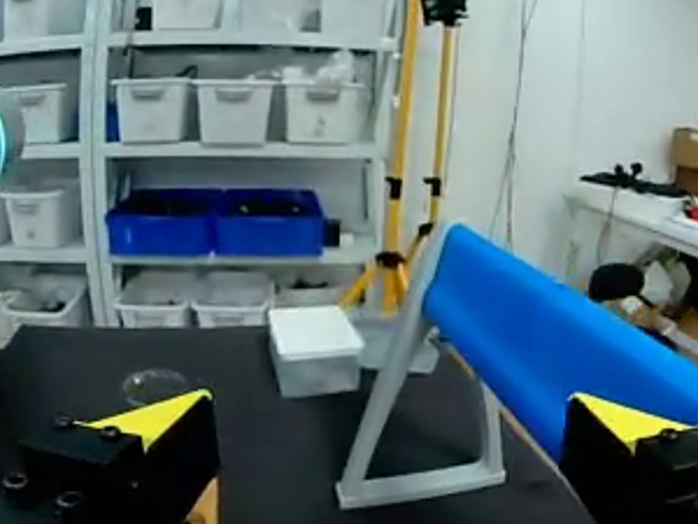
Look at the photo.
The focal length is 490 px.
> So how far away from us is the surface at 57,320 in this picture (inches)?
Estimated at 66.3 in.
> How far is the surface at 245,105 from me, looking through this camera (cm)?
I'd say 164.5 cm.
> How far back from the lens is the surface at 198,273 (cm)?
About 217.0 cm.
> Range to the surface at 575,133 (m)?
Looks like 2.591 m.
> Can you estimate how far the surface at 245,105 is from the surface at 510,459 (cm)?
Around 149.4 cm.
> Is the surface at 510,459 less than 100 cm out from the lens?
Yep.
